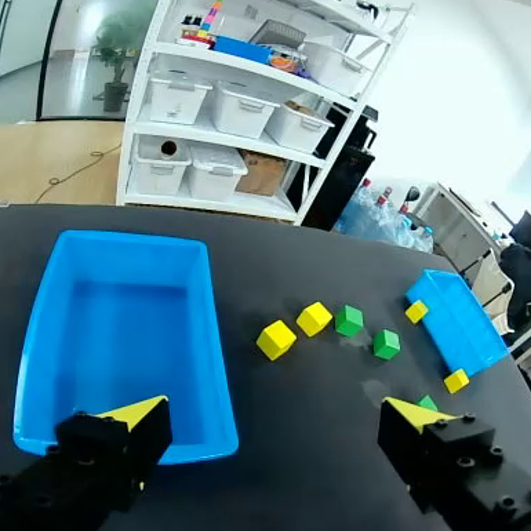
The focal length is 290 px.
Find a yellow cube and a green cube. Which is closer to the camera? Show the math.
Yellow cube: pixel (277, 338), depth ≈ 32.9 cm
Green cube: pixel (348, 320), depth ≈ 38.4 cm
Depths: 32.9 < 38.4
Answer: yellow cube
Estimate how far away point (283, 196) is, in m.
1.94
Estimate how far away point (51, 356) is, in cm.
21.2
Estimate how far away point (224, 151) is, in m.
1.56
